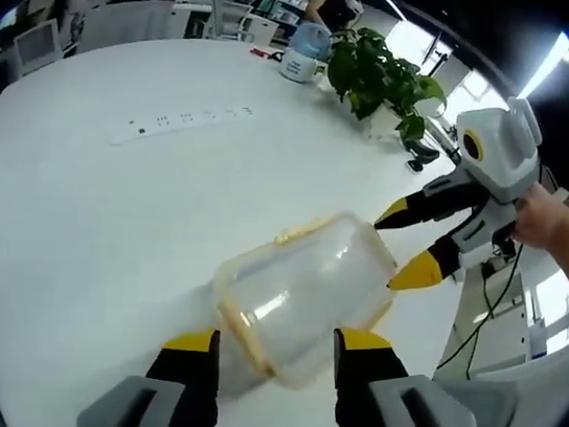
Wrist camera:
Can you tell how far the white power strip seen at (181, 120) is from the camera in centimeters? Number only. 31.3
Does the potted plant seen at (385, 73) appear deeper in the image than the pale blue jug seen at (304, 52)? no
which of point (143, 253) and point (343, 65) does the camera see from farther away point (343, 65)
How far would I have to move to get from the potted plant seen at (385, 73) to the white power strip seen at (181, 120) in a straight line in centimeters? Number only. 45.3
What's the range from the camera to point (362, 198) in centimeters? Number only. 39.3
